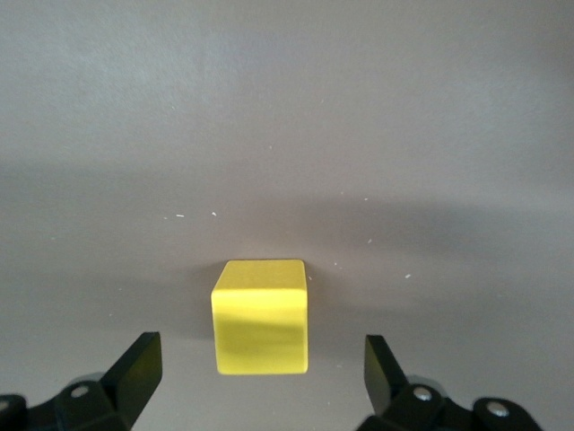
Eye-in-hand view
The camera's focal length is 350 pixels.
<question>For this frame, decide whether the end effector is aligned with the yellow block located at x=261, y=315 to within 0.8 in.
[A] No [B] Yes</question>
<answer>[B]</answer>
